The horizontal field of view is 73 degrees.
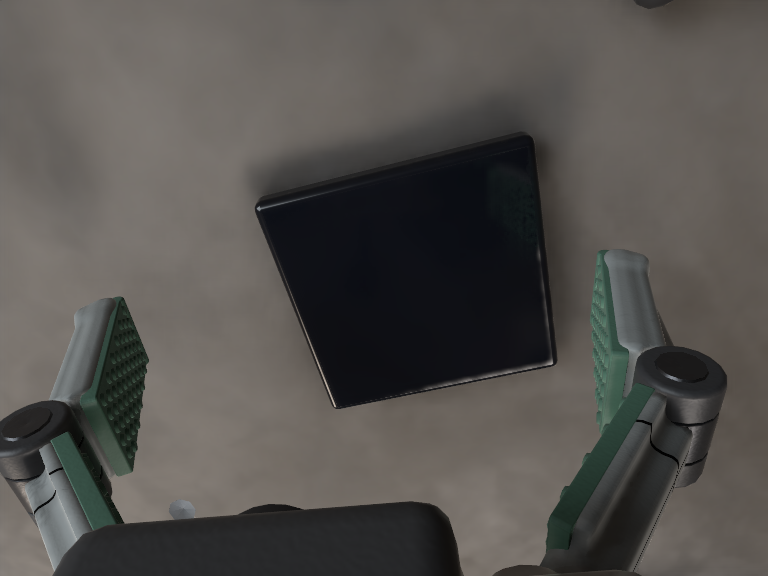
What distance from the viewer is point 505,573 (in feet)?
0.229

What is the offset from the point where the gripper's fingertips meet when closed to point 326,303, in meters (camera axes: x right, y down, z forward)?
(-0.013, 0.000, 0.023)

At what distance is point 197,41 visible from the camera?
5.87 inches

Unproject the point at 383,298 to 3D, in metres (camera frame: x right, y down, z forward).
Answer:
(0.000, 0.004, 0.180)

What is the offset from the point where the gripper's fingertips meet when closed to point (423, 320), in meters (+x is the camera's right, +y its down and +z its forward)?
(0.021, 0.006, 0.027)

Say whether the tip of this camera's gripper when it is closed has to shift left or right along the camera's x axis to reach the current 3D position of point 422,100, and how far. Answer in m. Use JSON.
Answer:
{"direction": "right", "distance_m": 0.019}

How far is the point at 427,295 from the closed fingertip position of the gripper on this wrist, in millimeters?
31

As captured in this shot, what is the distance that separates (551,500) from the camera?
0.815 ft

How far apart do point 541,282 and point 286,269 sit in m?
0.087

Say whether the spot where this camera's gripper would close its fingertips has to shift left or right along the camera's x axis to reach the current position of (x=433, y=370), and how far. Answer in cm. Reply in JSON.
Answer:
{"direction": "right", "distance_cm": 2.6}

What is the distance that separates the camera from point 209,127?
0.528 ft

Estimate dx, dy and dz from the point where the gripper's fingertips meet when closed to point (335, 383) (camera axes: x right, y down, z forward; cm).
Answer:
(-1.2, 3.1, 4.1)

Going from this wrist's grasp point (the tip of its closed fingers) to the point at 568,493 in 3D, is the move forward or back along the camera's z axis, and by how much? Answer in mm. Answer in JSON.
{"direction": "back", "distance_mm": 78}

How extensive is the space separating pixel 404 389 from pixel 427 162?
0.089 m

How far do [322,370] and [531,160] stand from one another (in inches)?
4.12

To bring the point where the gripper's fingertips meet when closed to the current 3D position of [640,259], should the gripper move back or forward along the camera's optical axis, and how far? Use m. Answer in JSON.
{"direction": "back", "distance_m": 0.018}

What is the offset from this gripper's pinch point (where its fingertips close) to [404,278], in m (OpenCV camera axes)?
(0.014, -0.009, 0.018)

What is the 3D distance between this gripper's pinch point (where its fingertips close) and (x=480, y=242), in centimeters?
4.6

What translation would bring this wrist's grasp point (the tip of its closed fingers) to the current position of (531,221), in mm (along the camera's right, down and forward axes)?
(54, -27, 9)

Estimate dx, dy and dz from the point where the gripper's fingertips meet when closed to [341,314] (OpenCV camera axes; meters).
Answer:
(-0.008, 0.004, 0.025)
